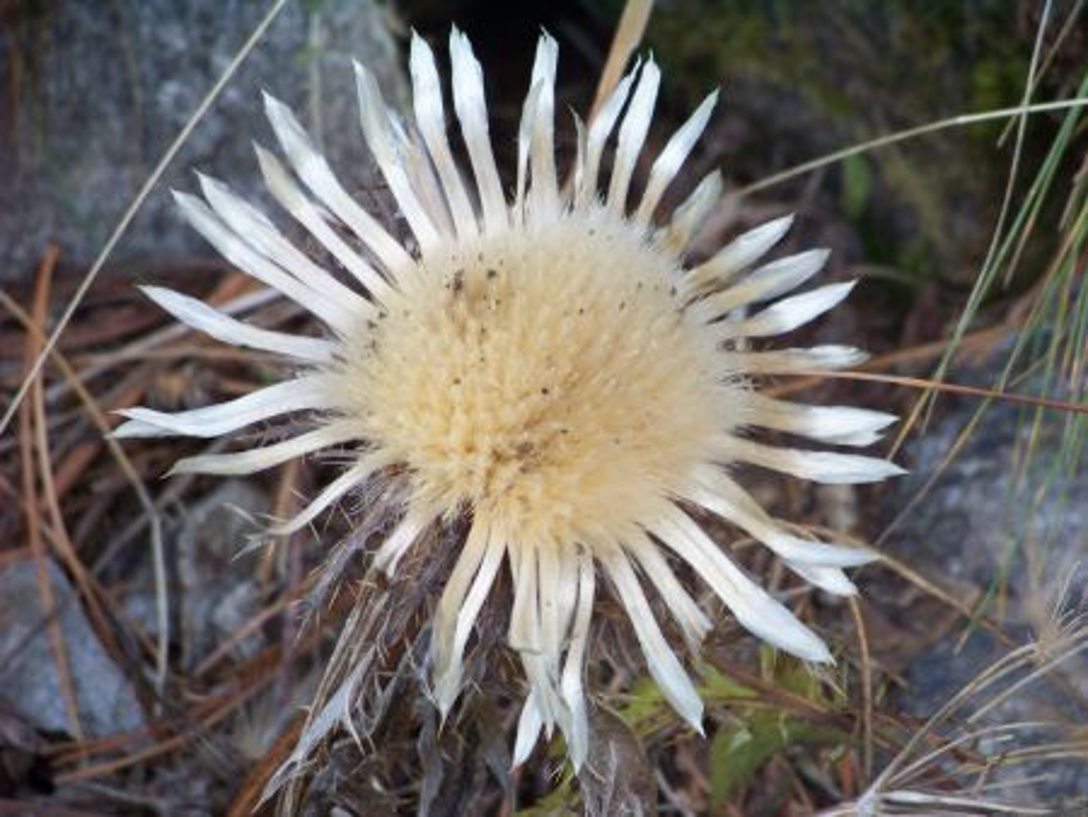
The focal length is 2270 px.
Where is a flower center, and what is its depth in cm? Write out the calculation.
Pixel: (542, 380)
Opposite edges: (344, 371), (721, 390)
Apparent size = sqrt((721 - 344)^2 + (390 - 371)^2) = 377 px
True size: about 3.9 cm
Distance = focal length * true size / apparent size = 2270 * 3.9 / 377 = 23.5 cm
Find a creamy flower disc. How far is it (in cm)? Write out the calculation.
Pixel: (533, 373)
Opposite edges: (264, 155), (823, 649)
Apparent size = sqrt((823 - 264)^2 + (649 - 155)^2) = 746 px
True size: about 7.8 cm
Distance = focal length * true size / apparent size = 2270 * 7.8 / 746 = 23.7 cm
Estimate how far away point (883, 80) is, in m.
0.339
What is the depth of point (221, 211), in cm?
24.6
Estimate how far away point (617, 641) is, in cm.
24.3
